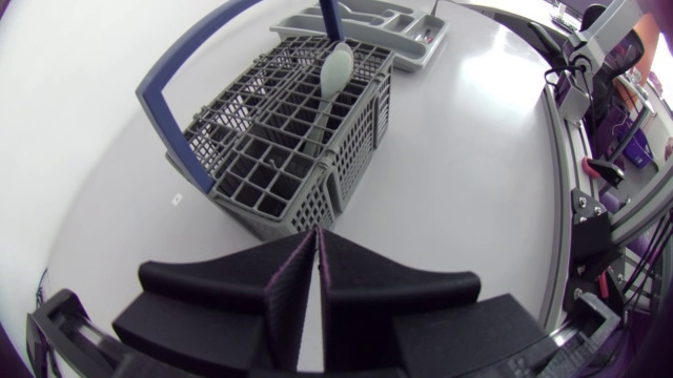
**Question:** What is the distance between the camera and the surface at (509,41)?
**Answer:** Measured from the camera, the surface at (509,41) is 466 millimetres away.

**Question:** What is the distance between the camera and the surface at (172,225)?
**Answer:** Measured from the camera, the surface at (172,225) is 283 millimetres away.

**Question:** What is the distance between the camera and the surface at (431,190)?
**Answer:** Measured from the camera, the surface at (431,190) is 264 millimetres away.

